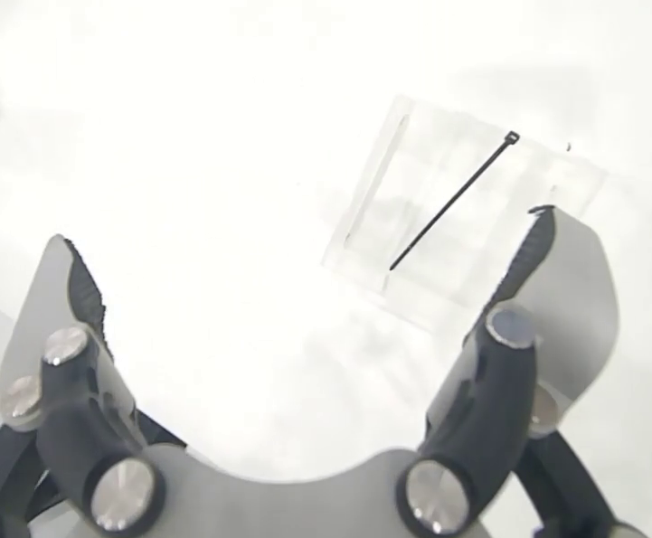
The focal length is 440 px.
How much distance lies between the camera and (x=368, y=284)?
0.251 meters

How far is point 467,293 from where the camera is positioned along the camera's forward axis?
23.8cm

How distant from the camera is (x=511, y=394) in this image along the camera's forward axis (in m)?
0.071

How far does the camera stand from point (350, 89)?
22.5cm

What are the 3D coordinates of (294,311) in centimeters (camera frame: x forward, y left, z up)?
(26.7, 1.9, -2.4)

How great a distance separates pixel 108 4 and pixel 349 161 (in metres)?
0.200

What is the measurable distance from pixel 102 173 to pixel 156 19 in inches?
4.52

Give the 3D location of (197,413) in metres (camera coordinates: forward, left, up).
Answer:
(0.306, 0.093, -0.103)

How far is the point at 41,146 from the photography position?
28.8 cm

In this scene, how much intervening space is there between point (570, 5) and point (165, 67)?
231 millimetres

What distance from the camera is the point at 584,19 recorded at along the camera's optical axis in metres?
0.191

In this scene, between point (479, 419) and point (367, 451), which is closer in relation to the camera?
point (479, 419)

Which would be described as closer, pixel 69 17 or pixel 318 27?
pixel 318 27

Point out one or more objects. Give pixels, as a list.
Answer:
- loose zip tie (450, 201)
- clear plate (382, 194)

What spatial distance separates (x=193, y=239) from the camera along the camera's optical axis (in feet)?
0.899

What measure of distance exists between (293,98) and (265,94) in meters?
0.018

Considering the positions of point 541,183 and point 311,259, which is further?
point 311,259

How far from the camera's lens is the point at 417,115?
0.723 feet
